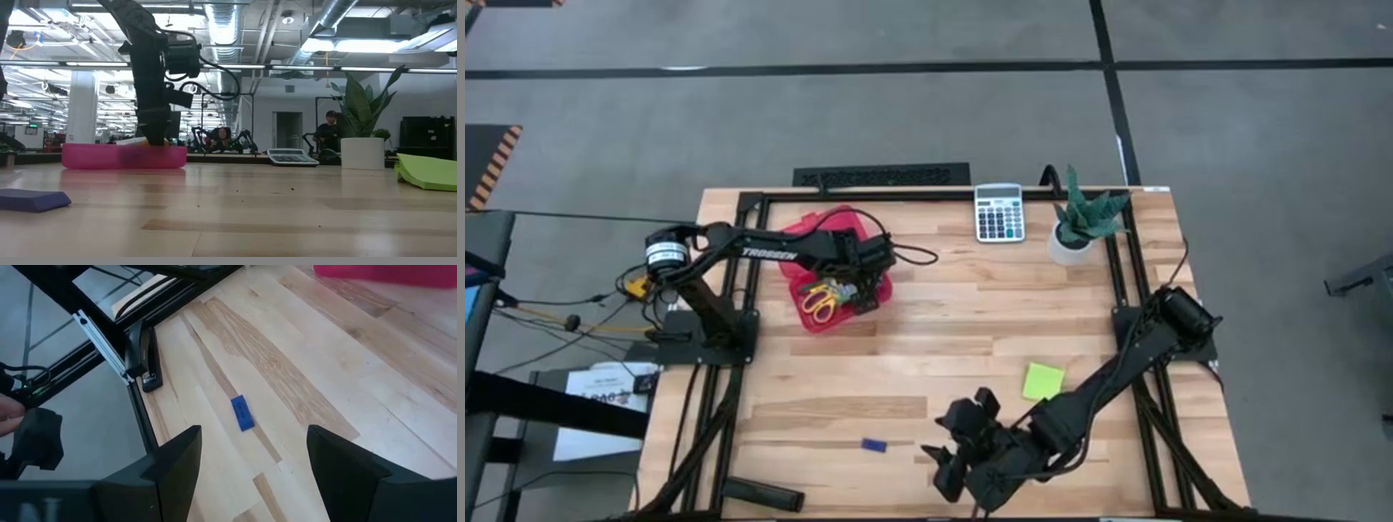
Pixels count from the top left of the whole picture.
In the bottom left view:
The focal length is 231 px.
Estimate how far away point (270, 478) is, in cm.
27.3
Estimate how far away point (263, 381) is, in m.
0.34
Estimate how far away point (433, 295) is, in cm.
31.2
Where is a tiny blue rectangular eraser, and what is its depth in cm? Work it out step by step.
Pixel: (242, 413)
Opposite edges: (237, 396), (248, 429)
Size in pixels = sqrt((248 - 237)^2 + (429 - 396)^2) = 35 px
Actual size ≈ 5.1 cm
Distance from the camera = focal length * actual size / size in pixels = 231 * 5.1 / 35 = 33.7 cm
